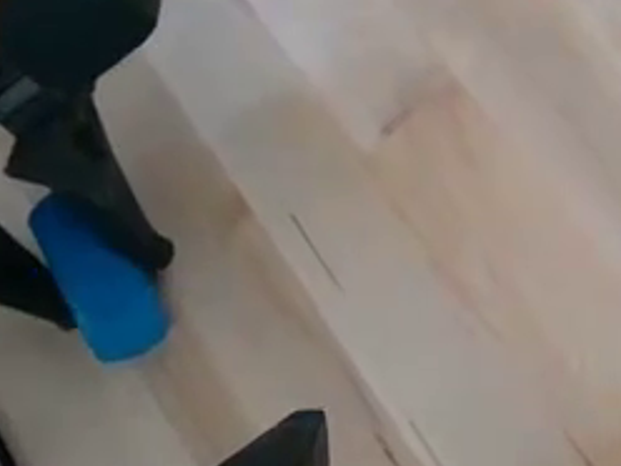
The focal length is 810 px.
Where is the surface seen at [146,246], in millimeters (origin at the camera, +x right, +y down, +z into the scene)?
(-59, 6, 313)

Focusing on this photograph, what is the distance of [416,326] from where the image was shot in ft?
0.905

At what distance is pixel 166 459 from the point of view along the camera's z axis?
0.307 metres

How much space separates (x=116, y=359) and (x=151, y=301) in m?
0.028

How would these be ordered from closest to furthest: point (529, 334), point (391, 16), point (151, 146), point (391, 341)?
point (529, 334), point (391, 341), point (391, 16), point (151, 146)

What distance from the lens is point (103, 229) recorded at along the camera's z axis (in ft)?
1.026

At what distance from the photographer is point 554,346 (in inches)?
9.98

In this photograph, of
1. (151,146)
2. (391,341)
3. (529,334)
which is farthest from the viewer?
(151,146)

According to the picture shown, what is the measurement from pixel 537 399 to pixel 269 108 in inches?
5.90

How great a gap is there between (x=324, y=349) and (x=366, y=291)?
26 millimetres

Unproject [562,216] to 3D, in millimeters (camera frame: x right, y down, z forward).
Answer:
(83, -6, 262)

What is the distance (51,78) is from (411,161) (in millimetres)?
117

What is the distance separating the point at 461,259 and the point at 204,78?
0.132 m

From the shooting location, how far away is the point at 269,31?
330 mm

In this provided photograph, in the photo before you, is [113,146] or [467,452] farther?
[113,146]

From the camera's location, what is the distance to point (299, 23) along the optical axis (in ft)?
1.064

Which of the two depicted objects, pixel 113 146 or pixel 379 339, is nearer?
pixel 379 339

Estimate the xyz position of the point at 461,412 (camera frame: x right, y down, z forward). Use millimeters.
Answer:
(50, 59, 262)

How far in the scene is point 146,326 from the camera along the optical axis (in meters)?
0.303

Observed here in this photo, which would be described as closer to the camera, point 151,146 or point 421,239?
point 421,239

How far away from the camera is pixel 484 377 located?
0.262m

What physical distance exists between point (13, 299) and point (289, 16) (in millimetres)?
149

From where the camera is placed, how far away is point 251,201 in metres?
0.316
